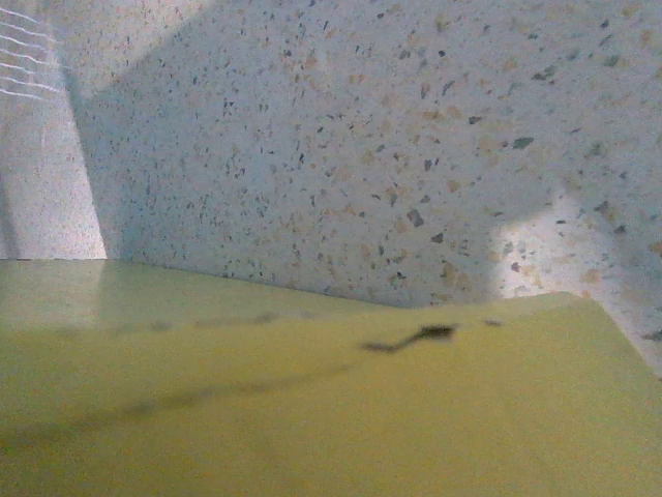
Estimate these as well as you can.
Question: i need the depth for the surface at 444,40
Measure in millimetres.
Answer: Depth: 91 millimetres.

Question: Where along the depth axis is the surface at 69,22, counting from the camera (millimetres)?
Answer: The camera is 285 millimetres from the surface at 69,22.

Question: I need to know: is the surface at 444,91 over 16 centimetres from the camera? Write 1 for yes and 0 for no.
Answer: 0

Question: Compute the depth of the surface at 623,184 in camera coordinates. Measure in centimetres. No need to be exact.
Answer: Maybe 7 centimetres.

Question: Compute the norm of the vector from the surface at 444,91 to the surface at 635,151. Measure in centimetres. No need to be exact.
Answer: I'd say 4 centimetres.

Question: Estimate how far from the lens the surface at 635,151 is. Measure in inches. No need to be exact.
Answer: 3 inches or so.

